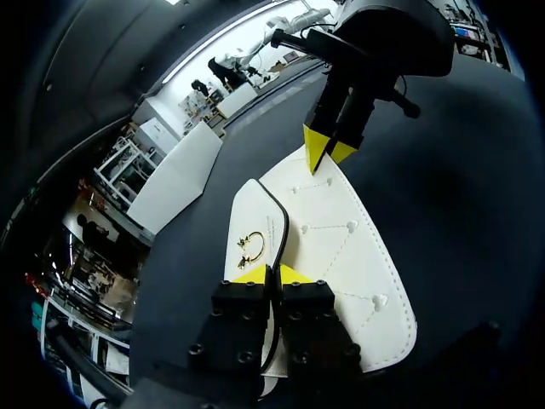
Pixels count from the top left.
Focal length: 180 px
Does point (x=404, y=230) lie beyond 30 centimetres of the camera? No
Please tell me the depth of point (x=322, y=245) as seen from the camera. Looks like 11.4 centimetres.
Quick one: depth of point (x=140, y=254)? Around 277.9 centimetres.
